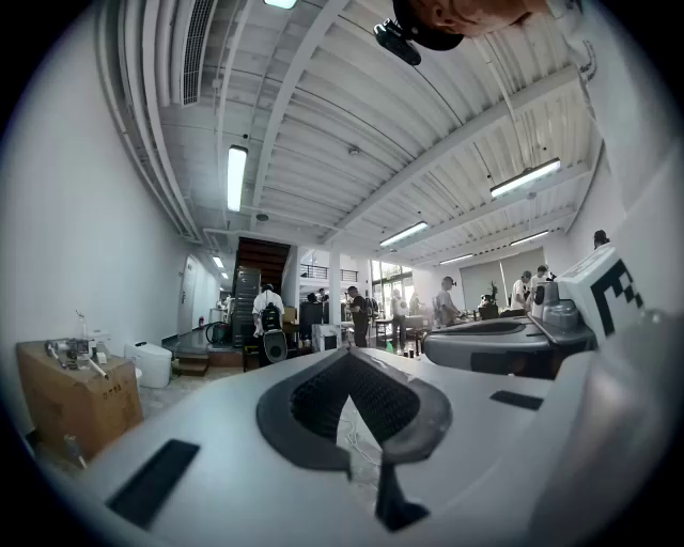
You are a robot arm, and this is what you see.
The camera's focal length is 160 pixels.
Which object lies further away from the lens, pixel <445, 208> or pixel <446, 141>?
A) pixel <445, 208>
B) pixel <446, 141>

A) pixel <445, 208>

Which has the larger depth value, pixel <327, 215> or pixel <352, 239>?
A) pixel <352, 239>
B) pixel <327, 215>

A) pixel <352, 239>

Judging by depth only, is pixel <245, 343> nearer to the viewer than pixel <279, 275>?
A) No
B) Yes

B) Yes

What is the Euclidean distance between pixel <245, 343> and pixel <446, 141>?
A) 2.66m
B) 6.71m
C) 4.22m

C) 4.22m

